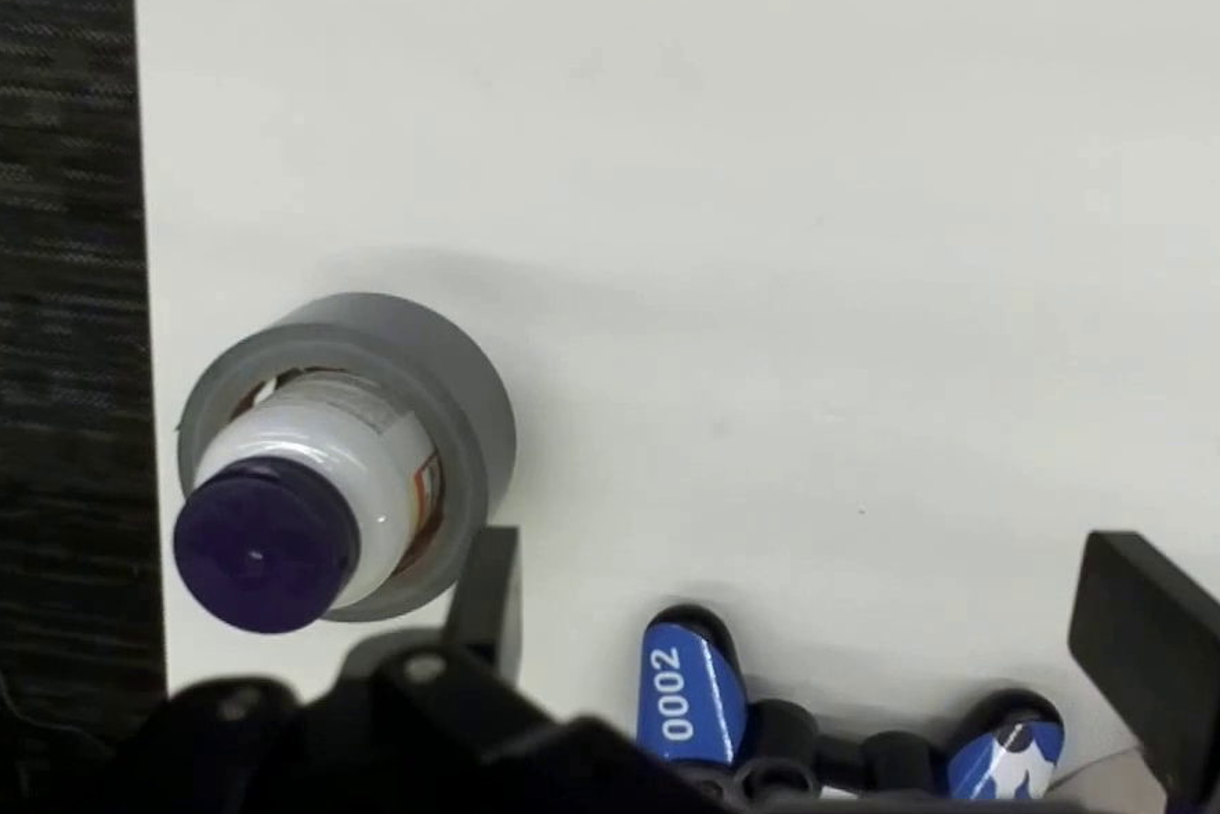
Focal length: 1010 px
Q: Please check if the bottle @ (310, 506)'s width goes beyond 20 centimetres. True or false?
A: False
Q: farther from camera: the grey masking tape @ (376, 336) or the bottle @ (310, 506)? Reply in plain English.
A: Between the grey masking tape @ (376, 336) and the bottle @ (310, 506), the object deeper in the scene is the grey masking tape.
